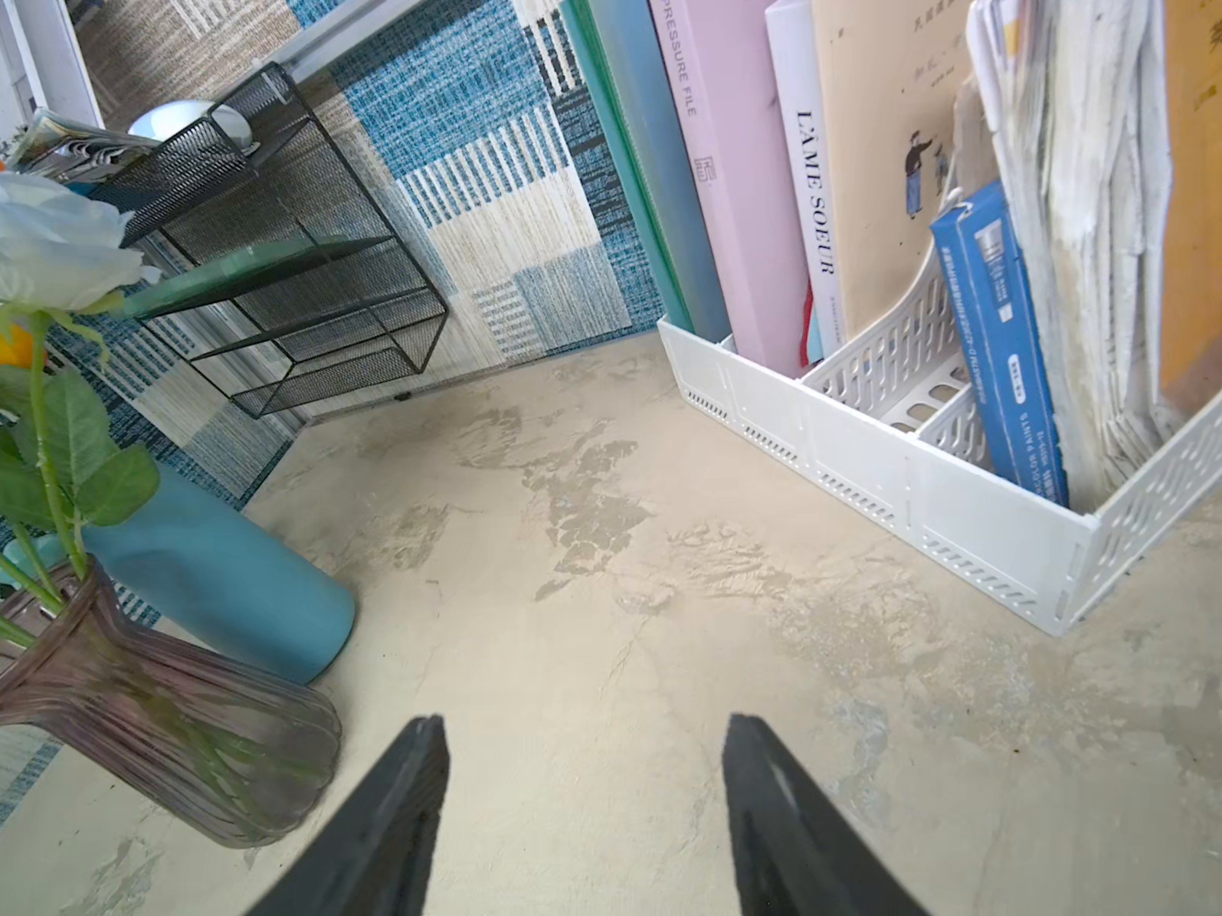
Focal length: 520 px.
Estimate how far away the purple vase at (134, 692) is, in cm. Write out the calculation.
Physical size: about 21.1 cm
Opposite edges: (27, 647), (334, 776)
Apparent size = sqrt((334 - 27)^2 + (776 - 647)^2) = 333 px
Distance = focal length * physical size / apparent size = 520 * 21.1 / 333 = 32.9 cm
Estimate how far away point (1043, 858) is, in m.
0.22
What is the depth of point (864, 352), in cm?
36.0
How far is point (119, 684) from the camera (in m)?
0.30
